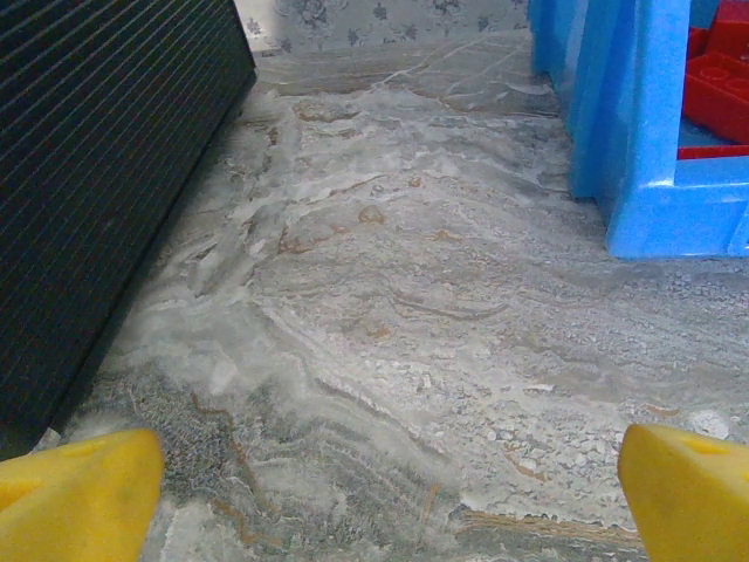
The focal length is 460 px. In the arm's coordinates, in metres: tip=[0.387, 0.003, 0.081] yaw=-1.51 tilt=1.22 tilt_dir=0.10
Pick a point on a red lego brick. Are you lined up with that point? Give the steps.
Red lego brick: at (716, 84)
Where the gripper would land if lowered vertically: (409, 542)
Error right in the image ≈ 0.171 m
Error up in the image ≈ 0.199 m
Image right, in the arm's axes = (cos(yaw), sin(yaw)) = (cos(-1.51), sin(-1.51)) = (0.061, -0.998)
Image up, in the arm's axes = (-sin(yaw), cos(yaw)) = (0.998, 0.061)
Move = error right × image right + error up × image up = 0.171 × (0.061, -0.998) + 0.199 × (0.998, 0.061) = (0.209, -0.159) m
New position = tip + move = (0.387, 0.003) + (0.209, -0.159) = (0.596, -0.156) m
Distance to move = √(0.209² + (-0.159)²) = 0.263 m
Lined up (within 0.02 m)? 0.263 ≥ 0.02, so no
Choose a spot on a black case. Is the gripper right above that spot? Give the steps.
Black case: at (118, 88)
Where the gripper would land if lowered vertically: (409, 542)
Error right in the image ≈ -0.115 m
Error up in the image ≈ 0.158 m
Image right, in the arm's axes = (cos(yaw), sin(yaw)) = (cos(-1.51), sin(-1.51)) = (0.061, -0.998)
Image up, in the arm's axes = (-sin(yaw), cos(yaw)) = (0.998, 0.061)
Move = error right × image right + error up × image up = -0.115 × (0.061, -0.998) + 0.158 × (0.998, 0.061) = (0.151, 0.124) m
New position = tip + move = (0.387, 0.003) + (0.151, 0.124) = (0.538, 0.127) m
Distance to move = √(0.151² + 0.124²) = 0.195 m
Lined up (within 0.02 m)? 0.195 ≥ 0.02, so no
